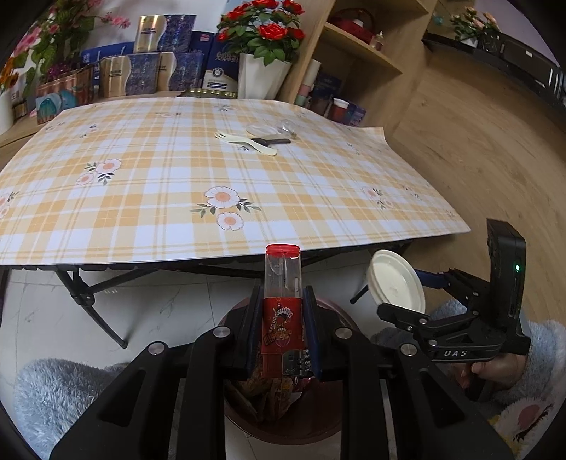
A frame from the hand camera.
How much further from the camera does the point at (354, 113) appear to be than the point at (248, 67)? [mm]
294 millimeters

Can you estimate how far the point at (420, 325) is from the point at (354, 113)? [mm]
952 millimeters

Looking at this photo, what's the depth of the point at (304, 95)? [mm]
667 millimeters

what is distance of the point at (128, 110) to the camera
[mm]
352 millimeters

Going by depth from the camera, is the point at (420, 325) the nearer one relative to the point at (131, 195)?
Yep

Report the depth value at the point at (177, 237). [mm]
181 millimeters

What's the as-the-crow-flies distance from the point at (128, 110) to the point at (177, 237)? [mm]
433 millimeters

